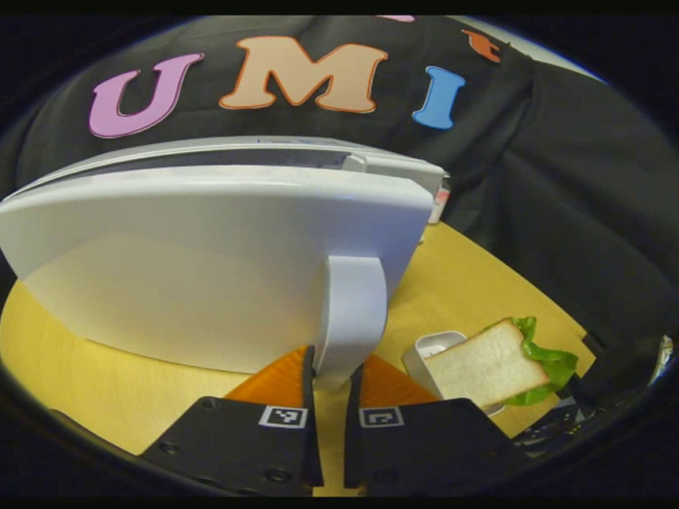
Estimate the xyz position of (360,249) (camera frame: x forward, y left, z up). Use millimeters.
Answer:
(95, -8, 2)

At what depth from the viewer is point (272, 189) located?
7.6 cm

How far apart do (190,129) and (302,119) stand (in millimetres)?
243

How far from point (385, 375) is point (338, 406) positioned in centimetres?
13.5

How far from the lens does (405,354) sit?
0.261m

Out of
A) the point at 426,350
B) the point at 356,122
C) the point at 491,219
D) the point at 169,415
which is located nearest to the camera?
the point at 169,415

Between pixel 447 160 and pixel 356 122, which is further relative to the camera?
pixel 447 160

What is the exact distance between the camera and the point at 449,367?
22.3cm

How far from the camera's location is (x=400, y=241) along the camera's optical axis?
0.096 metres

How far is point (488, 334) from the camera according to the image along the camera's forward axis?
0.216 metres

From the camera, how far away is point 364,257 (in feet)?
0.321

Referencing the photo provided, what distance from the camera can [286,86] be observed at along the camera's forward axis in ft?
1.314

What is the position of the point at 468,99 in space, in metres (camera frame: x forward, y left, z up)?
(0.496, -0.355, 0.485)

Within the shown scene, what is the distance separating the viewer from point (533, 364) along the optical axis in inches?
6.30

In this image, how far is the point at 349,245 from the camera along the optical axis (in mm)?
94

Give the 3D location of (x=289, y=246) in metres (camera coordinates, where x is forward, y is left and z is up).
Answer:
(0.093, 0.019, 0.003)

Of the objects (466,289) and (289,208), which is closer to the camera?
(289,208)

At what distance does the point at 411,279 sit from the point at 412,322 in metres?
0.108

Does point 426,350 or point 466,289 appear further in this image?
point 466,289

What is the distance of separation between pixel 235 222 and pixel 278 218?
16mm

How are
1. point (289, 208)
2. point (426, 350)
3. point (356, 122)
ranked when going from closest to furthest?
point (289, 208)
point (426, 350)
point (356, 122)

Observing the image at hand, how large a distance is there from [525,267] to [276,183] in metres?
0.981

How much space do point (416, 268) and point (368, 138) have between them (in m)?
0.378
